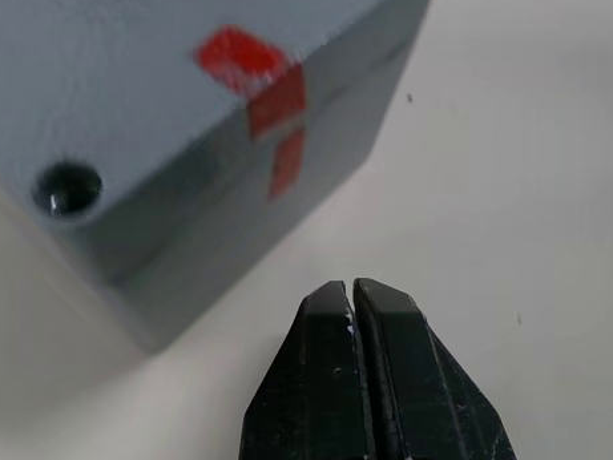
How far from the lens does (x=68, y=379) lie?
104mm

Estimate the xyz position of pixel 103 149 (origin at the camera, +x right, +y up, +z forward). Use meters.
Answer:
(-0.025, 0.010, 0.064)

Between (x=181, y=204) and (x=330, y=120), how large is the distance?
0.04m

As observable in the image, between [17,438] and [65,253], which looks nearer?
[65,253]

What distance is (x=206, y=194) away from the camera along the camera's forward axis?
7.8cm

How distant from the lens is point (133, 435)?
10.0 centimetres

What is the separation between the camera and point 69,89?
6.7 cm

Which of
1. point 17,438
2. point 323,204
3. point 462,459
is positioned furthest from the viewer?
point 323,204

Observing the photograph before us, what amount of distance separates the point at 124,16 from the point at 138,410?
72 mm

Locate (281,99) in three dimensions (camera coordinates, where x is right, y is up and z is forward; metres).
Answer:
(-0.004, 0.019, 0.076)

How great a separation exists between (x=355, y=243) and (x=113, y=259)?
0.216 ft

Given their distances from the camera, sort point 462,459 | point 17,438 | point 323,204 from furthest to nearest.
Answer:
point 323,204 > point 17,438 > point 462,459

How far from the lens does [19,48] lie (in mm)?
69

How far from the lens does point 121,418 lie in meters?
0.10

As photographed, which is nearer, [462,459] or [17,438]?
[462,459]

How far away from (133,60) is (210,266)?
0.04 meters

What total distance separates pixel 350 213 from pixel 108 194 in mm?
75

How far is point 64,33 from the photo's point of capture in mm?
71

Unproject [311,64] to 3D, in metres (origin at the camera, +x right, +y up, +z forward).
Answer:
(0.001, 0.024, 0.077)

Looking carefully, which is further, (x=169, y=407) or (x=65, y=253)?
(x=169, y=407)

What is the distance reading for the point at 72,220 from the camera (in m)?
0.06

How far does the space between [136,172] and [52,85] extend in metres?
0.02

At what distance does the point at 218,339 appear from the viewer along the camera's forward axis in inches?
4.38
